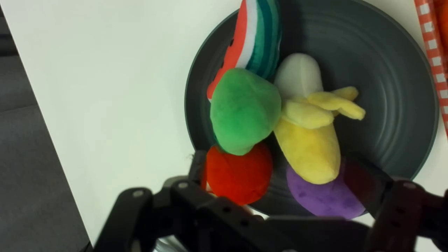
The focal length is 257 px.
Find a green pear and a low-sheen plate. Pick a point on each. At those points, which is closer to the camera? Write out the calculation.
Green pear: pixel (245, 110), depth ~ 20.3 cm
Low-sheen plate: pixel (388, 59), depth ~ 23.5 cm
Depths: 20.3 < 23.5
Closer: green pear
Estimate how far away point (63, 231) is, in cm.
121.0
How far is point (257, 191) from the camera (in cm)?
28.4
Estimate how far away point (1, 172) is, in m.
0.951
